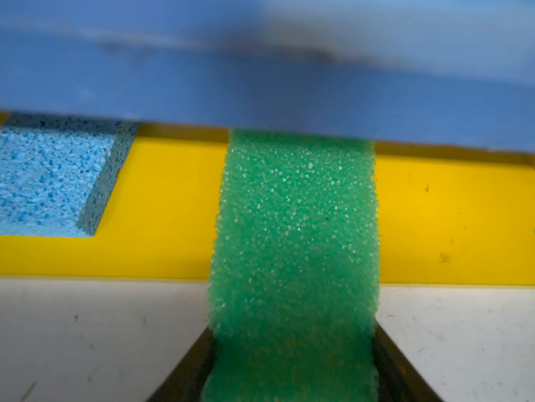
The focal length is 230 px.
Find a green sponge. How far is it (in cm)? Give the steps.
Position in the image: (295, 226)
Edge pixels: (210, 265), (379, 267)
Size in the image = √((379 - 210)² + (267 - 265)²) = 169 px
Physical size ≈ 6.3 cm
Depth = focal length · physical size / size in the image = 230 · 6.3 / 169 = 8.6 cm
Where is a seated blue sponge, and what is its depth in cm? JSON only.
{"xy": [35, 184], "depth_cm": 13.5}
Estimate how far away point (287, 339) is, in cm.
7.5
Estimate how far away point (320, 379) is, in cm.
7.3
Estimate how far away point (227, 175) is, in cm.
9.4
